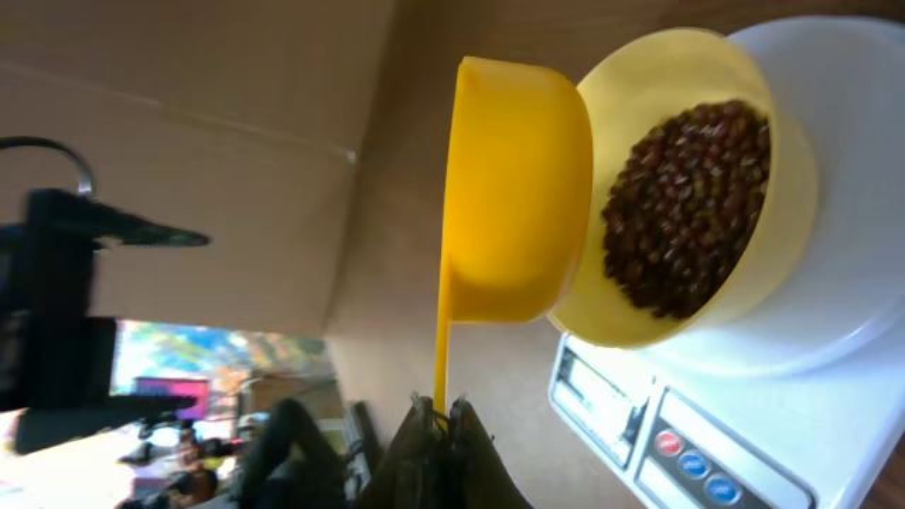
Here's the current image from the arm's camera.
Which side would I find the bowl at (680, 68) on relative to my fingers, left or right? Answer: Right.
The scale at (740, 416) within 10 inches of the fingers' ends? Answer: Yep.
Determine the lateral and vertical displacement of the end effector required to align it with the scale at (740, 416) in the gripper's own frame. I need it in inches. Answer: 4.6 inches right, 2.5 inches down.
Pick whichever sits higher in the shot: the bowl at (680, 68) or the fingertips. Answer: The bowl at (680, 68).
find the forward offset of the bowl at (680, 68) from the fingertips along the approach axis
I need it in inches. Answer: Approx. 4.7 inches.
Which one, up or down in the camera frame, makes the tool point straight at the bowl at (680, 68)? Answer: Up.
